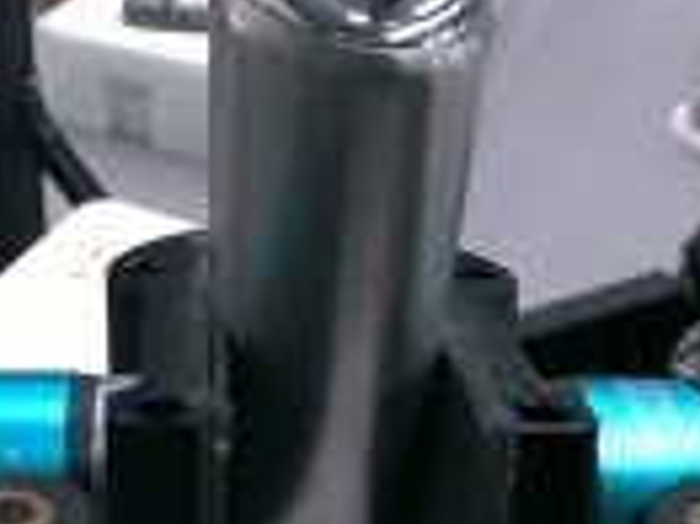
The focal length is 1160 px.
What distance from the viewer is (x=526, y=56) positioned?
248.9 centimetres

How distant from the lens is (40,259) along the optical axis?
0.734m

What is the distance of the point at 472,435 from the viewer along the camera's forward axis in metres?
0.084

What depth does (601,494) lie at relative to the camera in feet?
0.269

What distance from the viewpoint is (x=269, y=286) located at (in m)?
0.085

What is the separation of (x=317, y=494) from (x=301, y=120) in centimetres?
3.2

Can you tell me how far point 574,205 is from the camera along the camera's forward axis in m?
2.027

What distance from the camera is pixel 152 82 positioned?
1938mm

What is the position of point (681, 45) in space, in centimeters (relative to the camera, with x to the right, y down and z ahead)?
(69.0, -46.0, 259.6)

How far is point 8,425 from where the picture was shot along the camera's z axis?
0.081 meters

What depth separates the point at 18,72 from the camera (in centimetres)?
147.4

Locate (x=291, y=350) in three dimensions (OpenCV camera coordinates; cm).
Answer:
(-0.5, 0.7, 8.7)

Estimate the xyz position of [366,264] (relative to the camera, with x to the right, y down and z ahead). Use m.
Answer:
(0.001, 0.000, 0.083)
